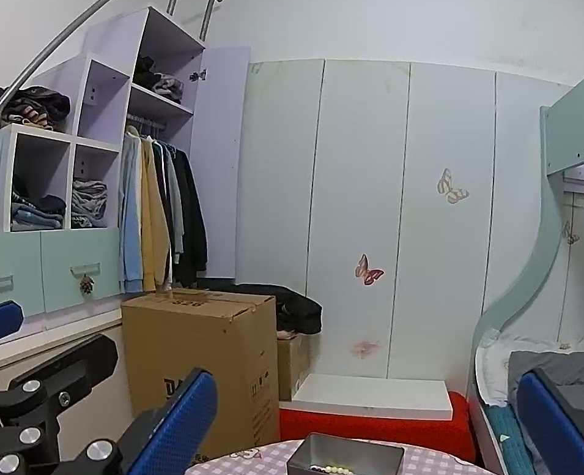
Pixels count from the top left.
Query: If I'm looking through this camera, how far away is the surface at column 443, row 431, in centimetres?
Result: 117.6 centimetres.
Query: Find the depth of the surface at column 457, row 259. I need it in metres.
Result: 1.490 metres.
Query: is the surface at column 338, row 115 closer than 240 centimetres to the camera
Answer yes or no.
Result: Yes.
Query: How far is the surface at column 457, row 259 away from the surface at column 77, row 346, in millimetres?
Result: 1570 millimetres.
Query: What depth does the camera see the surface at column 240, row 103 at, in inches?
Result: 66.9 inches.
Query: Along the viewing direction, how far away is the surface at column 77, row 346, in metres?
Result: 0.127 metres.
